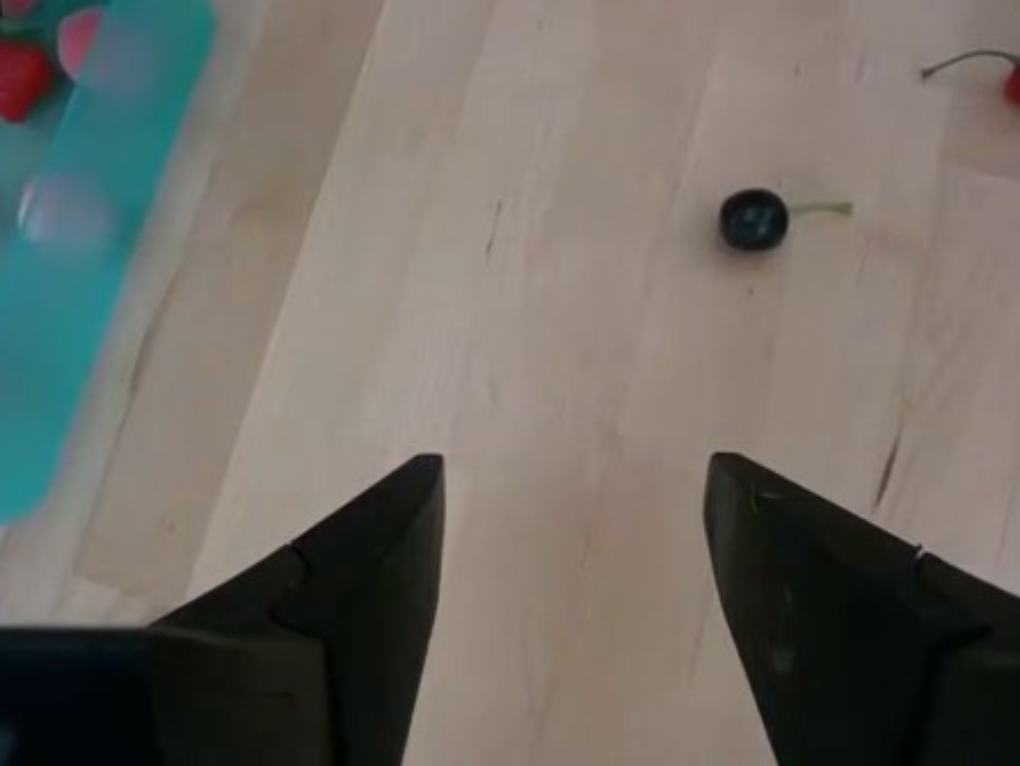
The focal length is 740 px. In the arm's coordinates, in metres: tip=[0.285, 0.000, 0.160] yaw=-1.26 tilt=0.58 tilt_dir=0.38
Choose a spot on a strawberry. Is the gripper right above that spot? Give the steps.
Strawberry: pixel (8, 65)
Where the gripper would land: (539, 518)
Gap right in the image ~ -0.216 m
Gap up in the image ~ 0.182 m
Image right, in the arm's axes = (cos(yaw), sin(yaw)) = (cos(-1.26), sin(-1.26)) = (0.306, -0.952)
Image up, in the arm's axes = (-sin(yaw), cos(yaw)) = (0.952, 0.306)
Move = gap right * image right + gap up * image up = -0.216 * (0.306, -0.952) + 0.182 * (0.952, 0.306) = (0.107, 0.261) m
New position = tip + move = (0.285, 0.000) + (0.107, 0.261) = (0.392, 0.261) m
Distance to move = sqrt(0.107**2 + 0.261**2) = 0.282 m
Lined up (within 0.02 m)? 0.282 >= 0.02, so no
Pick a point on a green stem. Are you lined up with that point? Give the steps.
Green stem: pixel (982, 53)
Where the gripper would land: (539, 518)
Gap right in the image ~ 0.179 m
Gap up in the image ~ 0.180 m
Image right, in the arm's axes = (cos(yaw), sin(yaw)) = (cos(-1.26), sin(-1.26)) = (0.306, -0.952)
Image up, in the arm's axes = (-sin(yaw), cos(yaw)) = (0.952, 0.306)
Move = gap right * image right + gap up * image up = 0.179 * (0.306, -0.952) + 0.180 * (0.952, 0.306) = (0.226, -0.115) m
New position = tip + move = (0.285, 0.000) + (0.226, -0.115) = (0.511, -0.115) m
Distance to move = sqrt(0.226**2 + (-0.115)**2) = 0.254 m
Lined up (within 0.02 m)? 0.254 >= 0.02, so no
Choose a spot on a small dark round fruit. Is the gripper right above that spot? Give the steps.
Small dark round fruit: pixel (753, 209)
Where the gripper would land: (539, 518)
Gap right in the image ~ 0.080 m
Gap up in the image ~ 0.112 m
Image right, in the arm's axes = (cos(yaw), sin(yaw)) = (cos(-1.26), sin(-1.26)) = (0.306, -0.952)
Image up, in the arm's axes = (-sin(yaw), cos(yaw)) = (0.952, 0.306)
Move = gap right * image right + gap up * image up = 0.080 * (0.306, -0.952) + 0.112 * (0.952, 0.306) = (0.131, -0.042) m
New position = tip + move = (0.285, 0.000) + (0.131, -0.042) = (0.416, -0.042) m
Distance to move = sqrt(0.131**2 + (-0.042)**2) = 0.138 m
Lined up (within 0.02 m)? 0.138 >= 0.02, so no
